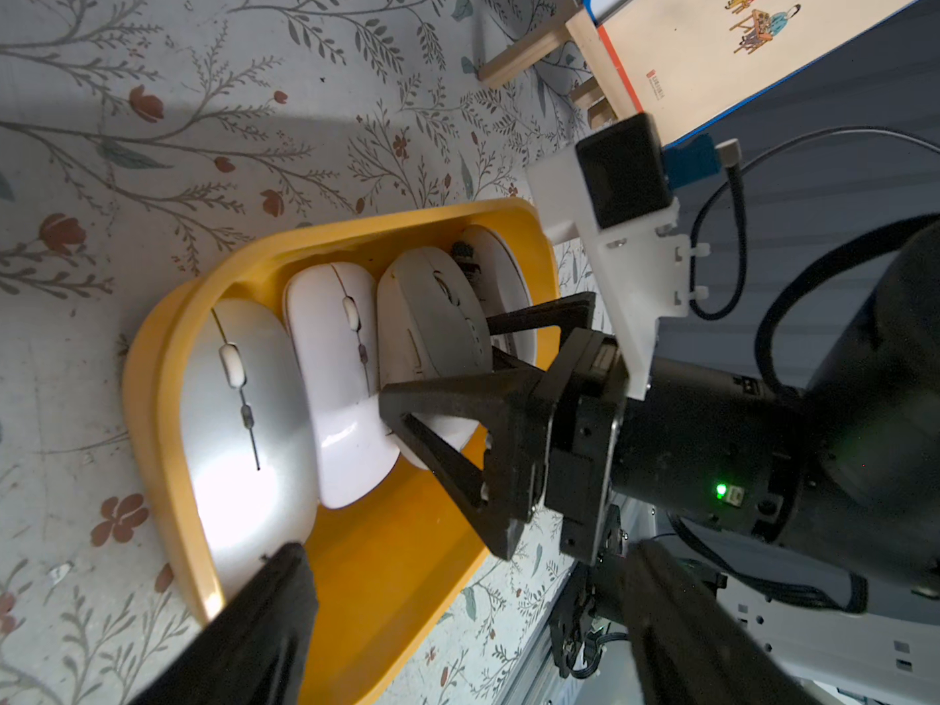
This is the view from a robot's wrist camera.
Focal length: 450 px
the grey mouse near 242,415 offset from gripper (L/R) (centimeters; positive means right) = -7.9
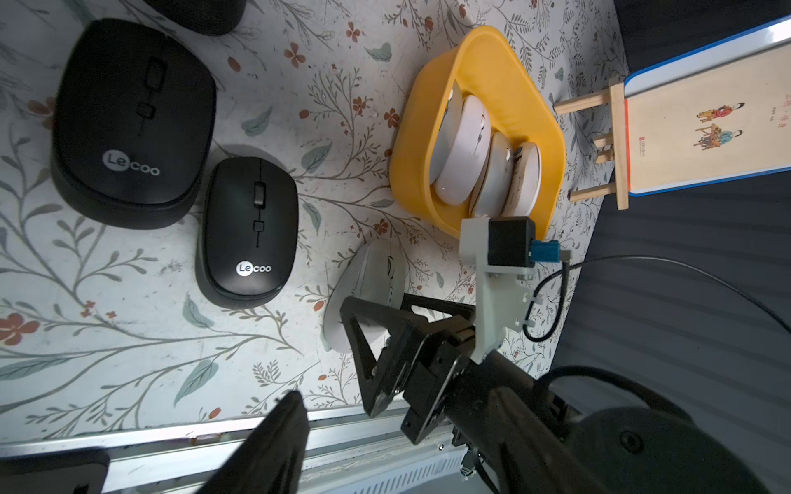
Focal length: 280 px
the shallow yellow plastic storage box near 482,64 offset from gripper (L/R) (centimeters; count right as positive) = 8.3
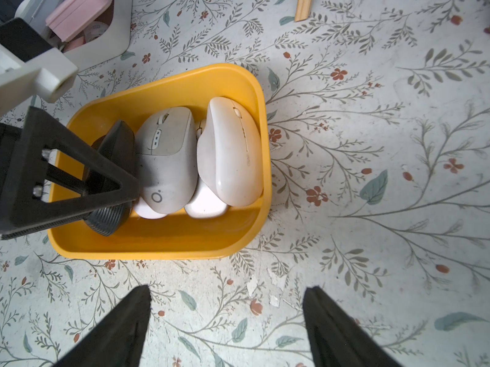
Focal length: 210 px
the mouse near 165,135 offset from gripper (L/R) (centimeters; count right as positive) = -6.4
